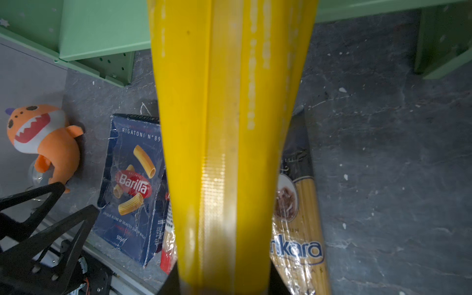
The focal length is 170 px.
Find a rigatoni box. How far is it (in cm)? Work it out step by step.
Pixel: (130, 223)
Edges: (125, 253), (146, 116)
Apparent size = √((146 − 125)² + (253 − 116)²) = 139 px
True size ≈ 20.9 cm
Depth = focal length × true size ÷ apparent size = 170 × 20.9 ÷ 139 = 25.6 cm
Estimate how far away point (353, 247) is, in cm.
20.1
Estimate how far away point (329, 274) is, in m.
0.210
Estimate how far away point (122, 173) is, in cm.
28.3
